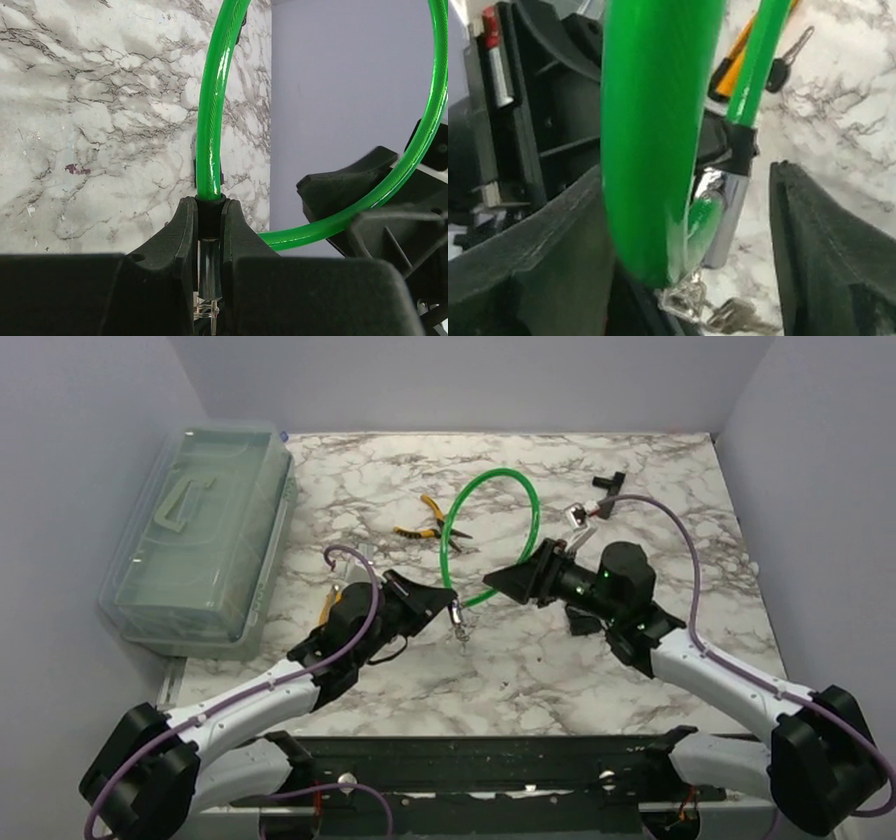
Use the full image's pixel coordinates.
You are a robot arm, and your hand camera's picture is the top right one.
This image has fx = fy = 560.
Q: Please tell me the depth of the silvery lock barrel @ (725, 190) as seen from the camera. Measure in cm. Round it. Just the number.
A: 22
Q: Find the real distance, not the image one, between point (544, 333) and point (492, 306). Measure in cm. Round it. Just the number.
A: 2
Q: Next, the distance between point (576, 108) and the silvery lock barrel @ (725, 190). Measure in cm. Round it. Just the number.
A: 8
Q: Give me the depth of point (826, 61). Measure in cm. Round it. Just the number.
A: 41
Q: Need depth of point (492, 306) from the camera. Measure in cm. Round it. Just the number.
A: 7
Q: distance camera point (536, 268)
Measure in cm. Round it. Just the number.
A: 9
Q: Of point (878, 293) and point (576, 108), which sits deeper in the scene?
A: point (576, 108)
